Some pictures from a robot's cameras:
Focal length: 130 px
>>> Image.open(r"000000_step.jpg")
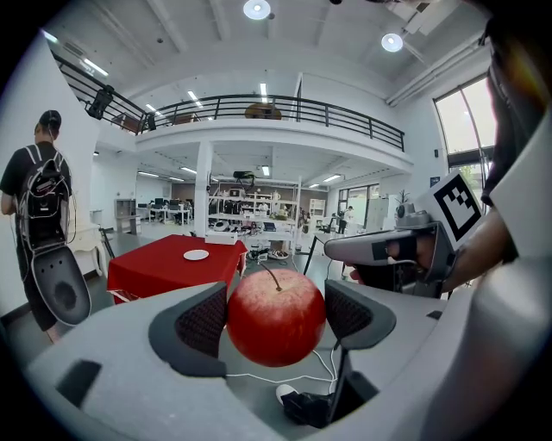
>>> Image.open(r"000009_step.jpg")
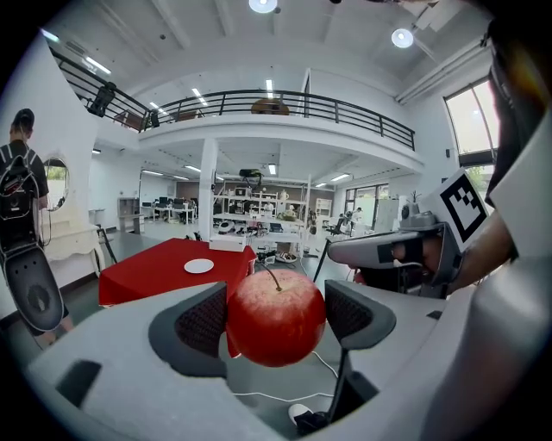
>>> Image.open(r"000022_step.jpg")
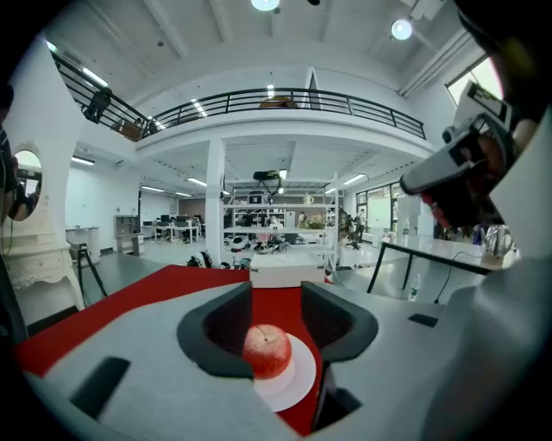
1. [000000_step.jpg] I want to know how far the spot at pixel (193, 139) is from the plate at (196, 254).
Roughly 2.89 m in a straight line.
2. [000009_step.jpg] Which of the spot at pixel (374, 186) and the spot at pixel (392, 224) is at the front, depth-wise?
The nearer one is the spot at pixel (392, 224).
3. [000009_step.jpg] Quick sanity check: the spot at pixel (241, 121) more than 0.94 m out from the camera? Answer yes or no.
Yes
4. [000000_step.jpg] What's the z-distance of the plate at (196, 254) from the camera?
It's roughly 0.74 m from the lens.
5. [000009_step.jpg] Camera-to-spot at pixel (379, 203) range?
Looks like 3.80 m.
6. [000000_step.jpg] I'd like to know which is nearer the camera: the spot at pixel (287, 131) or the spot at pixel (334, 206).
The closer one is the spot at pixel (287, 131).
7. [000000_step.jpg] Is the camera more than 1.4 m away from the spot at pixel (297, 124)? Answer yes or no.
Yes
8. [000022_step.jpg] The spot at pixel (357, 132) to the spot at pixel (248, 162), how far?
Around 2.97 m.
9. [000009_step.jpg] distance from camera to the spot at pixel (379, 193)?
Estimated at 4.42 m.
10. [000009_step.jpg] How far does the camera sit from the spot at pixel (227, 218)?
Approximately 2.56 m.
